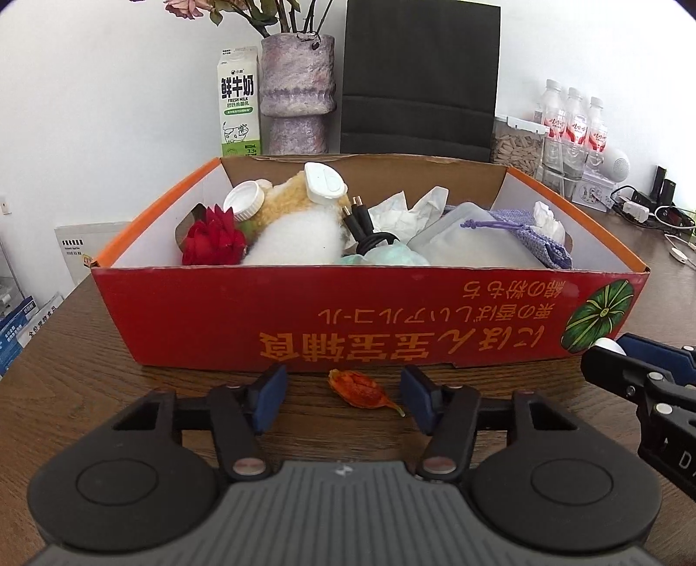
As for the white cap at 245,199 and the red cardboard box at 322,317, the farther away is the white cap.
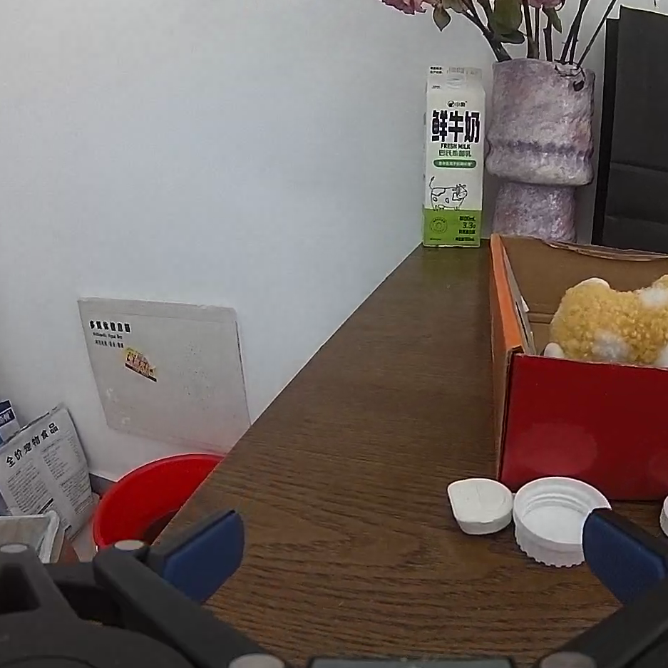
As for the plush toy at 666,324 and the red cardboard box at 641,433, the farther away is the plush toy.
